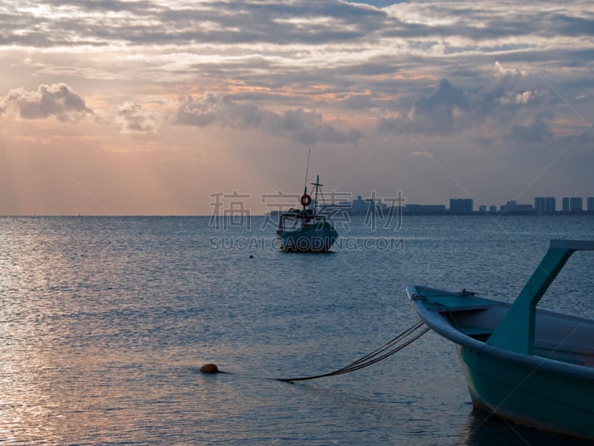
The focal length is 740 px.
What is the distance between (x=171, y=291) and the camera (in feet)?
126

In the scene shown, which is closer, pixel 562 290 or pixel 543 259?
pixel 543 259

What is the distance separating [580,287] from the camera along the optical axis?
4152 cm

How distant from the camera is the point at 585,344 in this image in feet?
43.9

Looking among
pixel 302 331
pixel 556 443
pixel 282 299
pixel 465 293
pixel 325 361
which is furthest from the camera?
pixel 282 299

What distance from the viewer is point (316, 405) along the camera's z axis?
46.6 feet

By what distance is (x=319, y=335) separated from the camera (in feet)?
74.8

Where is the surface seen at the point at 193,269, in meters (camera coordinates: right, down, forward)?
(-7.76, 3.45, 55.42)

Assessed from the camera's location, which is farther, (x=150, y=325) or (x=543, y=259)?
(x=150, y=325)

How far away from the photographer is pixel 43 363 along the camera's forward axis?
18615mm

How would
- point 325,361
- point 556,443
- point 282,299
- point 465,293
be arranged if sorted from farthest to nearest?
point 282,299
point 325,361
point 465,293
point 556,443

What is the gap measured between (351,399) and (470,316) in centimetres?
304

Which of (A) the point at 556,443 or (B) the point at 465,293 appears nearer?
(A) the point at 556,443

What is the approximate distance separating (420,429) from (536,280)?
11.0 feet

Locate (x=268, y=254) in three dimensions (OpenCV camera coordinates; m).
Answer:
(-2.94, 3.16, 75.04)

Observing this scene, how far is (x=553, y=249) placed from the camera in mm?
11263

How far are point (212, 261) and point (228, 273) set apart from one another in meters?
13.6

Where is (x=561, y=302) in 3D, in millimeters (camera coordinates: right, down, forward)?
(12295, 3682, 34188)

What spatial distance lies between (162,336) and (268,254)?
5230 cm

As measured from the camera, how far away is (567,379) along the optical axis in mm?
10591

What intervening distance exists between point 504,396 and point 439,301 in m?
3.72

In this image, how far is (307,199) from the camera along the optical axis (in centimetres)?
6718

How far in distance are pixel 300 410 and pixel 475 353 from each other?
3.64m
